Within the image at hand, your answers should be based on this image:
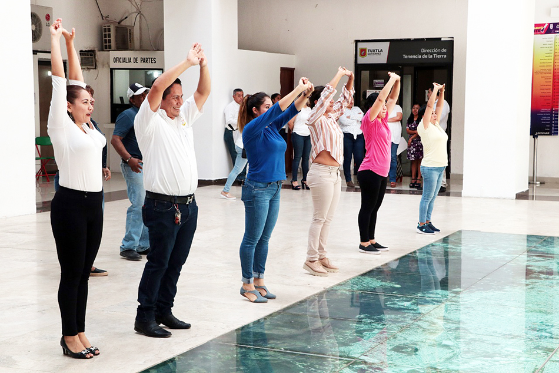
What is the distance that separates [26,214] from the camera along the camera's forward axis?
29.9 feet

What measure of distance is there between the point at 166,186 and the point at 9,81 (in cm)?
577

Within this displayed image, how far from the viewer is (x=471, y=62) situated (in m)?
10.9

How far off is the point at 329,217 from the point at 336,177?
1.21ft

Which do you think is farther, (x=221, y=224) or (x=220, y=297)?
(x=221, y=224)

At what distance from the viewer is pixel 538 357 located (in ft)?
12.5

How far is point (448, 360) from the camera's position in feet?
12.4

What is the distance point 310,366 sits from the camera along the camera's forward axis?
3682 mm

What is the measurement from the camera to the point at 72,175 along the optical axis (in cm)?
367

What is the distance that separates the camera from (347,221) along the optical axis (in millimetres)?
8609

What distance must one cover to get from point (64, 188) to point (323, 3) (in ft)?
40.8

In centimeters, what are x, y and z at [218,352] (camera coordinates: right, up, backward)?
(-34, -93, -388)

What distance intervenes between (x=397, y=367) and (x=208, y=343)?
1.10 m

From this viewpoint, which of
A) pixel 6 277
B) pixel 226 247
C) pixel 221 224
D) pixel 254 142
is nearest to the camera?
pixel 254 142

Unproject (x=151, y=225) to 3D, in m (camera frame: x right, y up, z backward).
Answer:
(-0.73, -0.22, -3.97)

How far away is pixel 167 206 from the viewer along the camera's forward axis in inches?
156

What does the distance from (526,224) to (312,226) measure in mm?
3908

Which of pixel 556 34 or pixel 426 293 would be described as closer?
pixel 426 293

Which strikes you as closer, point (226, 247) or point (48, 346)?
point (48, 346)

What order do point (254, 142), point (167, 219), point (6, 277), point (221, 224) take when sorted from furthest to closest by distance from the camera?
point (221, 224)
point (6, 277)
point (254, 142)
point (167, 219)

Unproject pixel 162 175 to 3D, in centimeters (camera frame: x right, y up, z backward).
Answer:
(-67, 6, -398)

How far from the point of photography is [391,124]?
13.0 m

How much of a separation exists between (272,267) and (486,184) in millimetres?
6034
